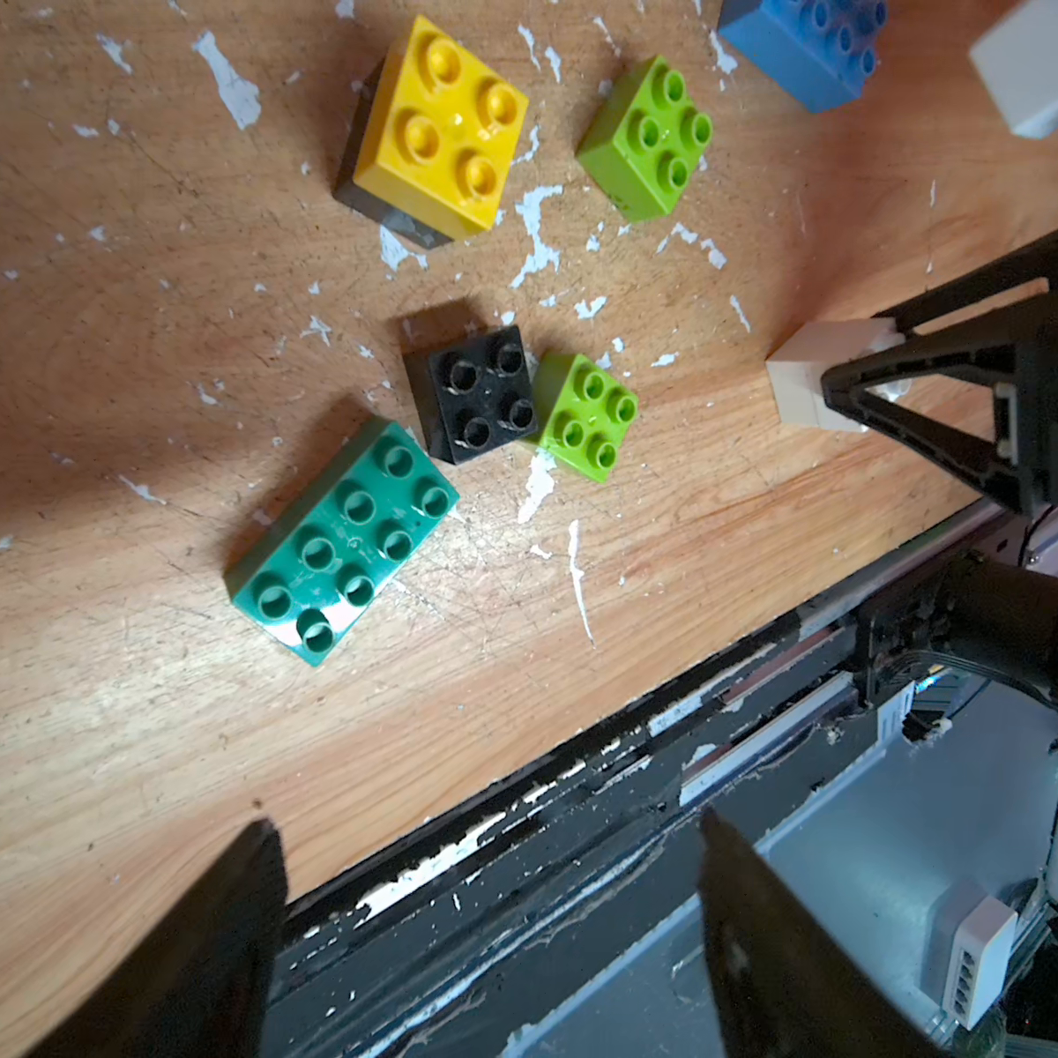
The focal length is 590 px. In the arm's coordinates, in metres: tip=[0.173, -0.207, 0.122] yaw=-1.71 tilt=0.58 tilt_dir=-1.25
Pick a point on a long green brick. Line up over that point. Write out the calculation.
Long green brick: pixel (344, 540)
Where the gripper would land: (329, 641)
Offset right in the image: about 0.006 m
Offset up in the image: about 0.026 m
Image right, in the arm's axes = (cos(yaw), sin(yaw)) = (cos(-1.71), sin(-1.71)) = (-0.139, -0.990)
Image up, in the arm's axes = (-sin(yaw), cos(yaw)) = (0.990, -0.139)
Move = offset right * image right + offset up * image up = 0.006 * (-0.139, -0.990) + 0.026 * (0.990, -0.139) = (0.025, -0.010) m
Target = tip + move = (0.173, -0.207) + (0.025, -0.010) = (0.198, -0.217) m
Length of the move = sqrt(0.025^2 + (-0.010)^2) = 0.027 m
Lined up already (within 0.02 m)? 0.027 >= 0.02, so no
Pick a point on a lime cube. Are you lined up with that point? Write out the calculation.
Lime cube: pixel (588, 417)
Where the gripper would land: (329, 641)
Offset right in the image: about 0.091 m
Offset up in the image: about 0.055 m
Image right, in the arm's axes = (cos(yaw), sin(yaw)) = (cos(-1.71), sin(-1.71)) = (-0.139, -0.990)
Image up, in the arm's axes = (-sin(yaw), cos(yaw)) = (0.990, -0.139)
Move = offset right * image right + offset up * image up = 0.091 * (-0.139, -0.990) + 0.055 * (0.990, -0.139) = (0.042, -0.098) m
Target = tip + move = (0.173, -0.207) + (0.042, -0.098) = (0.215, -0.305) m
Length of the move = sqrt(0.042^2 + (-0.098)^2) = 0.107 m
Lined up (within 0.02 m)? 0.107 >= 0.02, so no
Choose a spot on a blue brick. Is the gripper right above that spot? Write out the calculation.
Blue brick: pixel (807, 44)
Where the gripper would land: (329, 641)
Offset right in the image: about 0.183 m
Offset up in the image: about 0.177 m
Image right, in the arm's axes = (cos(yaw), sin(yaw)) = (cos(-1.71), sin(-1.71)) = (-0.139, -0.990)
Image up, in the arm's axes = (-sin(yaw), cos(yaw)) = (0.990, -0.139)
Move = offset right * image right + offset up * image up = 0.183 * (-0.139, -0.990) + 0.177 * (0.990, -0.139) = (0.150, -0.206) m
Target = tip + move = (0.173, -0.207) + (0.150, -0.206) = (0.323, -0.413) m
Length of the move = sqrt(0.150^2 + (-0.206)^2) = 0.255 m
Lined up (within 0.02 m)? 0.255 >= 0.02, so no
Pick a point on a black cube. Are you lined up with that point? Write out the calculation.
Black cube: pixel (473, 392)
Where the gripper would land: (329, 641)
Offset right in the image: about 0.048 m
Offset up in the image: about 0.064 m
Image right, in the arm's axes = (cos(yaw), sin(yaw)) = (cos(-1.71), sin(-1.71)) = (-0.139, -0.990)
Image up, in the arm's axes = (-sin(yaw), cos(yaw)) = (0.990, -0.139)
Move = offset right * image right + offset up * image up = 0.048 * (-0.139, -0.990) + 0.064 * (0.990, -0.139) = (0.057, -0.056) m
Target = tip + move = (0.173, -0.207) + (0.057, -0.056) = (0.230, -0.263) m
Length of the move = sqrt(0.057^2 + (-0.056)^2) = 0.080 m
Lined up (within 0.02 m)? 0.080 >= 0.02, so no
